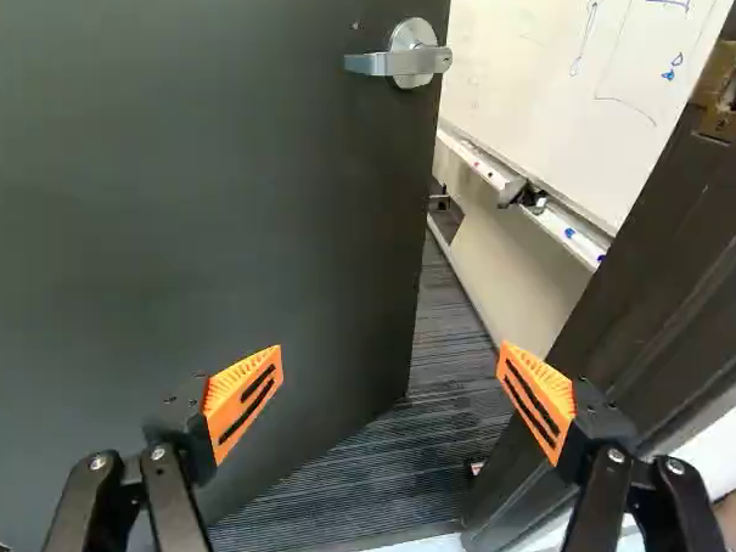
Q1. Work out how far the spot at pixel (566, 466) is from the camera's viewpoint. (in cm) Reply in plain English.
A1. Its depth is about 11.0 centimeters.

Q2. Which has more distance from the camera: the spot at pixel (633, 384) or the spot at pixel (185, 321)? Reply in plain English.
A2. That would be the spot at pixel (185, 321).

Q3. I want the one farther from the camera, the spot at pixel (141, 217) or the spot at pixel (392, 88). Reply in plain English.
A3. The more distant is the spot at pixel (392, 88).

